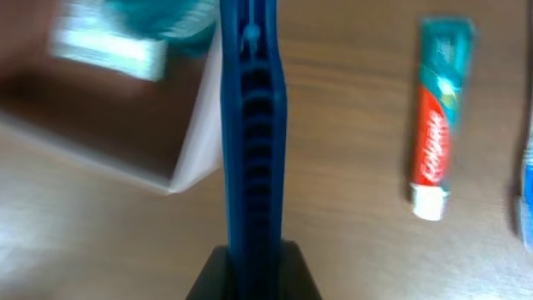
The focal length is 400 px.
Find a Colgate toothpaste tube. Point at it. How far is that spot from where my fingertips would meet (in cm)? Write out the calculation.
Where the fingertips would meet: at (242, 265), depth ≈ 9.5 cm
Colgate toothpaste tube: at (446, 31), depth ≈ 29.2 cm
Forward = object depth - fingertip depth = 29.2 - 9.5 = 19.7 cm
Right of the fingertips ≈ 15.1 cm
Down from the fingertips ≈ -10.0 cm
Straight-line distance = √(forward² + right² + down²) = √(19.7² + 15.1² + (-10.0)²) = 26.8 cm
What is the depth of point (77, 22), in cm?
32.2
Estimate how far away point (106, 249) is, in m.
0.361
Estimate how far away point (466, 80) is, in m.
0.298
